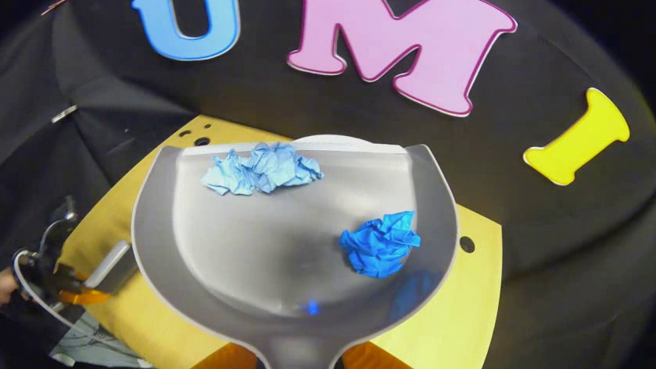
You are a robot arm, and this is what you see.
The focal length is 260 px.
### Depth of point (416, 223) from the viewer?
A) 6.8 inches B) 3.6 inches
A

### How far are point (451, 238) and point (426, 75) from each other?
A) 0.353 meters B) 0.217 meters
A

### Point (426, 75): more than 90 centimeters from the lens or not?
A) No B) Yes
A

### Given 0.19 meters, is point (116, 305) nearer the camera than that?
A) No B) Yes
A

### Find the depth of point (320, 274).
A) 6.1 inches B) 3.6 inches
A

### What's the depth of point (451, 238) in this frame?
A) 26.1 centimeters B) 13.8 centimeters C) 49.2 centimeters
B

